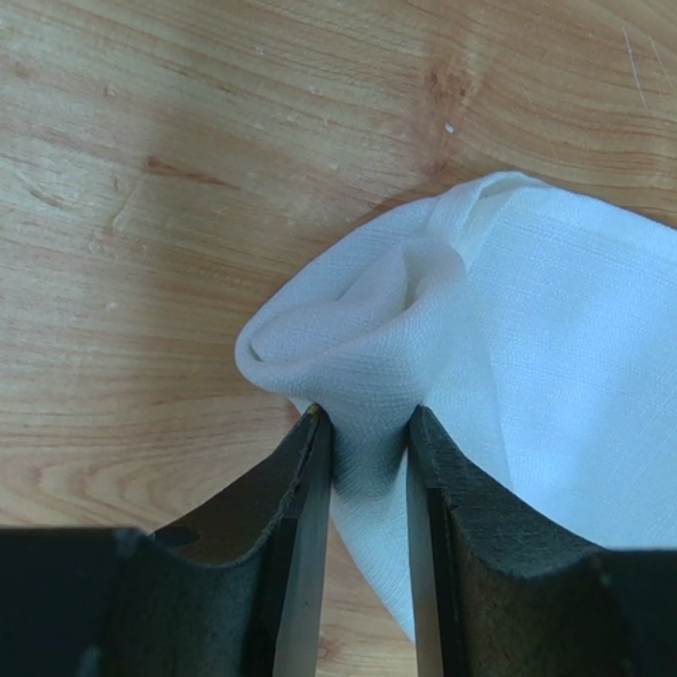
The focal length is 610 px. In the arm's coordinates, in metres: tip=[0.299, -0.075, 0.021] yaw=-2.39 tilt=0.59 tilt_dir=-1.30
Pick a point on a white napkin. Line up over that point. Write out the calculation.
White napkin: at (641, 377)
Spot straight below the gripper: (369, 419)
Error right in the picture ≈ 0.094 m
Error up in the picture ≈ -0.007 m, after correcting for the viewing angle (in raw pixels, the point is above the landing spot)
Picture right, in the arm's axes = (cos(yaw), sin(yaw)) = (cos(-2.39), sin(-2.39)) = (-0.731, -0.683)
Picture up, in the arm's axes = (-sin(yaw), cos(yaw)) = (0.683, -0.731)
Move = error right × picture right + error up × picture up = 0.094 × (-0.731, -0.683) + (-0.007) × (0.683, -0.731) = (-0.073, -0.059) m
Goal = tip + move = (0.299, -0.075) + (-0.073, -0.059) = (0.226, -0.134) m
Length of the move = √((-0.073)² + (-0.059)²) = 0.094 m
Lined up before moving (within 0.02 m)? 0.094 ≥ 0.02, so no
